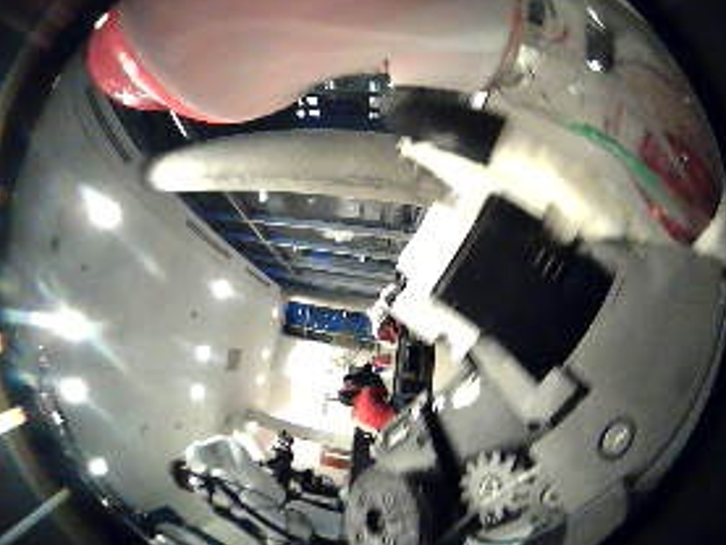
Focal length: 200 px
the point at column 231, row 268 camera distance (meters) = 4.38
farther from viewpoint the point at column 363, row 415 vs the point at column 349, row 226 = point at column 349, row 226
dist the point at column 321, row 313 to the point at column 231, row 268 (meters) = 3.91
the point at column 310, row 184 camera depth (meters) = 1.59
